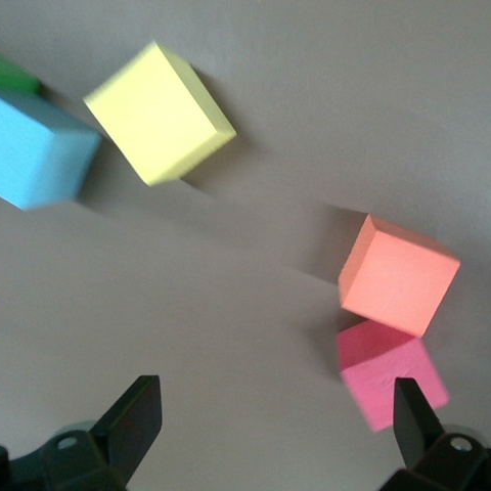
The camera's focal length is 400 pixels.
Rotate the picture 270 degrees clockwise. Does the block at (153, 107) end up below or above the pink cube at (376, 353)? below
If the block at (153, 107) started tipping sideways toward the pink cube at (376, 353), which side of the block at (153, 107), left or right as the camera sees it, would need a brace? right
